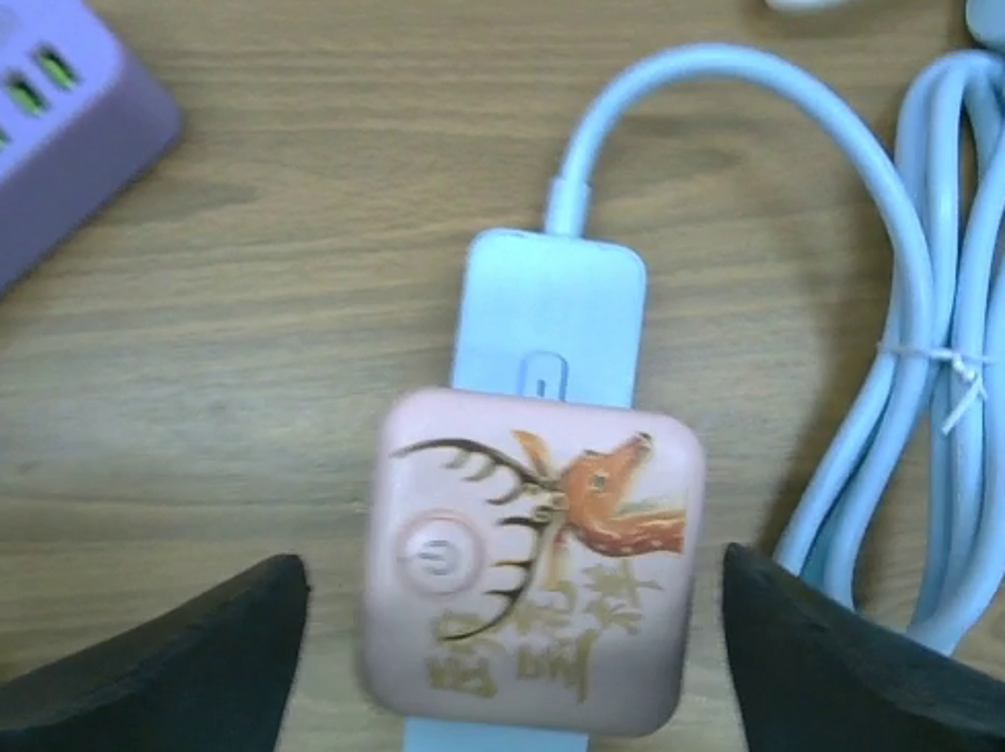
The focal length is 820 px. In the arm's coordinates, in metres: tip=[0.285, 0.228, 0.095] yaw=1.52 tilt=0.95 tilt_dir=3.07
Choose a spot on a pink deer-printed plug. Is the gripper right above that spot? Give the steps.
Pink deer-printed plug: at (533, 564)
Spot straight below the gripper: (512, 571)
Error right in the picture ≈ 0.004 m
Error up in the picture ≈ 0.001 m
Picture right, in the arm's axes = (cos(yaw), sin(yaw)) = (cos(1.52), sin(1.52)) = (0.051, 0.999)
Picture up, in the arm's axes = (-sin(yaw), cos(yaw)) = (-0.999, 0.051)
Move = error right × picture right + error up × picture up = 0.004 × (0.051, 0.999) + 0.001 × (-0.999, 0.051) = (-0.001, 0.004) m
Target = tip + move = (0.285, 0.228) + (-0.001, 0.004) = (0.284, 0.232) m
Distance to move = √((-0.001)² + 0.004²) = 0.004 m
Lined up (within 0.02 m)? 0.004 < 0.02, so yes
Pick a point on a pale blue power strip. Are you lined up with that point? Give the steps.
Pale blue power strip: at (551, 307)
Spot straight below the gripper: (512, 571)
Error right in the picture ≈ 0.010 m
Error up in the picture ≈ 0.061 m
Picture right, in the arm's axes = (cos(yaw), sin(yaw)) = (cos(1.52), sin(1.52)) = (0.051, 0.999)
Picture up, in the arm's axes = (-sin(yaw), cos(yaw)) = (-0.999, 0.051)
Move = error right × picture right + error up × picture up = 0.010 × (0.051, 0.999) + 0.061 × (-0.999, 0.051) = (-0.060, 0.013) m
Target = tip + move = (0.285, 0.228) + (-0.060, 0.013) = (0.225, 0.241) m
Distance to move = √((-0.060)² + 0.013²) = 0.061 m
Lined up (within 0.02 m)? 0.061 ≥ 0.02, so no
